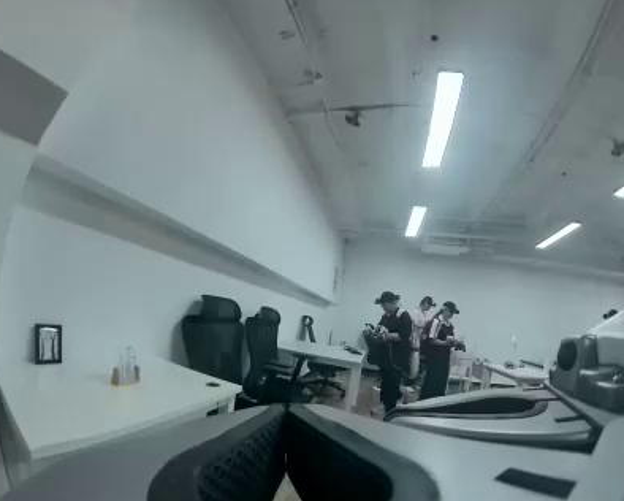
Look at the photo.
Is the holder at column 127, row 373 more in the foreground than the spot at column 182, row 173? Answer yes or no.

yes

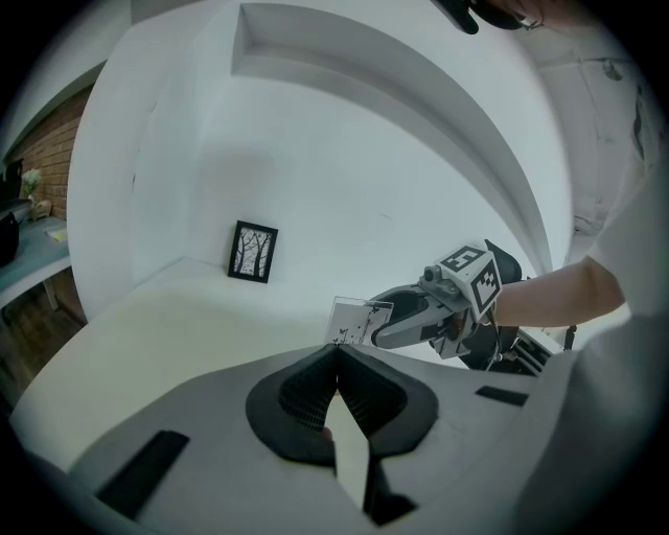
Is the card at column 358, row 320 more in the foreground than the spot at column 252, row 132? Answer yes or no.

yes

